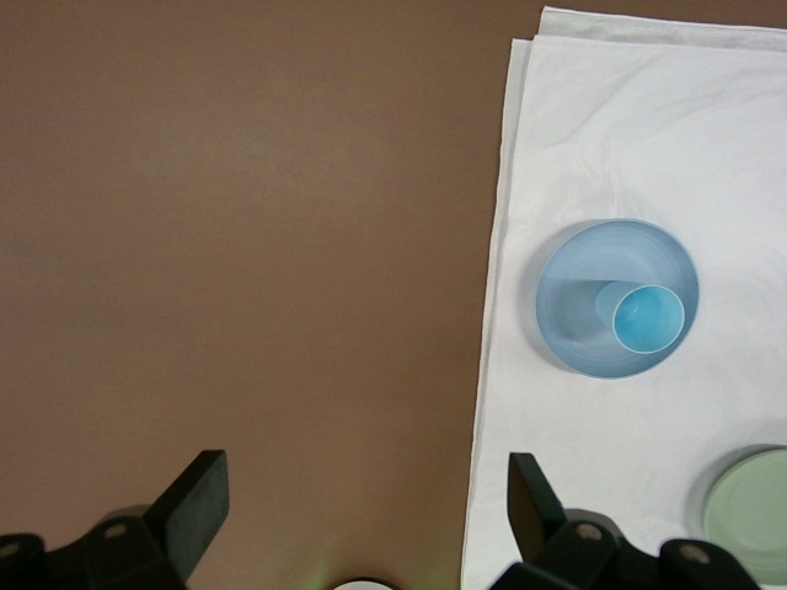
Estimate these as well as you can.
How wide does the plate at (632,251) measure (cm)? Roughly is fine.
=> 20 centimeters
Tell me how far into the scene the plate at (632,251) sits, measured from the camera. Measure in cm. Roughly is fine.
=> 58 centimeters
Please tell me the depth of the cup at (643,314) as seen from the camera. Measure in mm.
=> 569 millimeters
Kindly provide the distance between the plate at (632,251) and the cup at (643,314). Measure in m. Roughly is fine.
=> 0.08 meters
